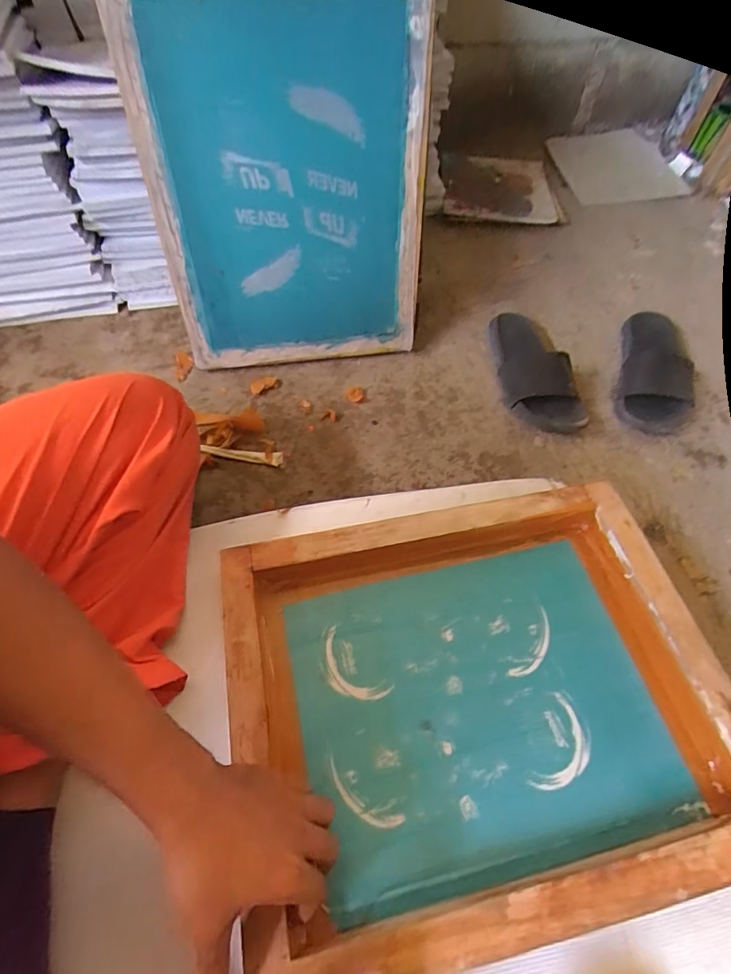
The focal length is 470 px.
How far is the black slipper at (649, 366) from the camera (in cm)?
78.2
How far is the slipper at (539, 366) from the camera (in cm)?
77.2
